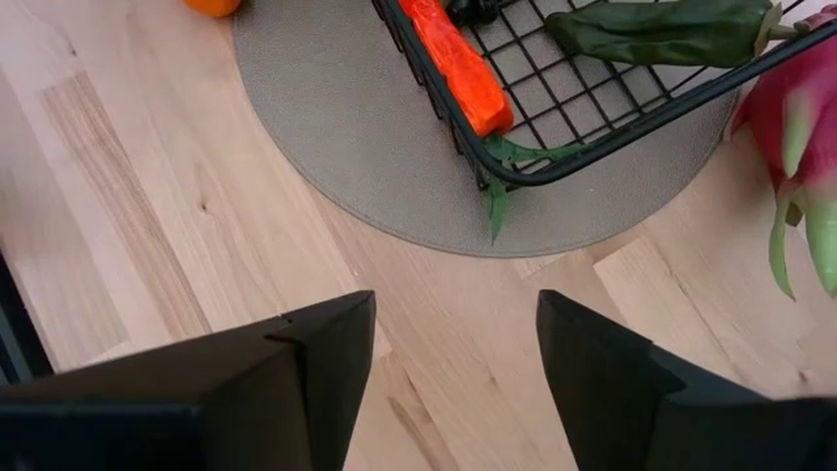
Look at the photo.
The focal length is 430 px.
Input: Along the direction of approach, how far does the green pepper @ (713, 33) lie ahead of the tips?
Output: 6.7 in.
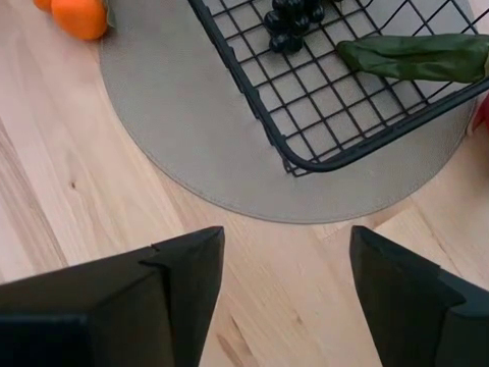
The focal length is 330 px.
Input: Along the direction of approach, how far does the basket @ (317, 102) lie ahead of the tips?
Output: 9.0 in.
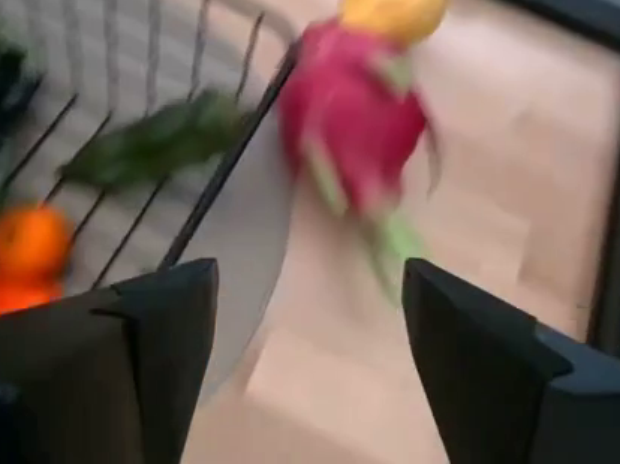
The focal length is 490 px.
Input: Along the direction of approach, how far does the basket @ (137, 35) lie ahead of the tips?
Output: 11.7 in.
